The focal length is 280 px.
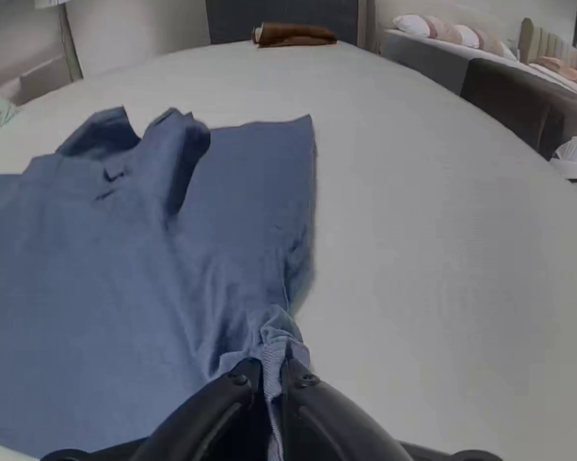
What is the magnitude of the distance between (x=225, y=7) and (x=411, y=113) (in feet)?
8.626

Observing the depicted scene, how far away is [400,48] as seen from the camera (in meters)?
1.933

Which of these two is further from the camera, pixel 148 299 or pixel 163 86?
pixel 163 86

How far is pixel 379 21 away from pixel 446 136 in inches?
105.39

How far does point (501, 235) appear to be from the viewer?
18.6 centimetres

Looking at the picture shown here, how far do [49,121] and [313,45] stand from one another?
32.85 inches

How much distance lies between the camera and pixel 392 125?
32.0cm

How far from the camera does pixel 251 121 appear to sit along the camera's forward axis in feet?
1.057

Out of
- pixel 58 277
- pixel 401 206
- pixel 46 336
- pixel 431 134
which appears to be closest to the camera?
pixel 46 336

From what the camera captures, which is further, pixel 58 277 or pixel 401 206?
pixel 401 206

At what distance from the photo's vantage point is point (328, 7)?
7.069ft

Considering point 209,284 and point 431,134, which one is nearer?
point 209,284

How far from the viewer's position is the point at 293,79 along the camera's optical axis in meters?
0.470

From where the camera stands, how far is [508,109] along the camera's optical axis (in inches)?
40.83

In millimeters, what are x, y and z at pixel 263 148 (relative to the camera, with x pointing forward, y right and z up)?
(252, -23, 77)

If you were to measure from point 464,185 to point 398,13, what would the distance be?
2.855 meters

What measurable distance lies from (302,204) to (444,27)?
2891mm

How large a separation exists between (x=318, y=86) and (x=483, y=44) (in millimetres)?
2899

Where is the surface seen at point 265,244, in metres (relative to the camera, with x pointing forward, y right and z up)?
(0.167, -0.014, -0.008)

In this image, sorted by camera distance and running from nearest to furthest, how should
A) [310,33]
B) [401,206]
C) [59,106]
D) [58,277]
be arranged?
[58,277] < [401,206] < [59,106] < [310,33]

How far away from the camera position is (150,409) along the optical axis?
0.102 m

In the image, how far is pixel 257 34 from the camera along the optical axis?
81.3cm

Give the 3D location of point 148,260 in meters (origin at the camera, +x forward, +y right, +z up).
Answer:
(0.157, -0.086, -0.018)
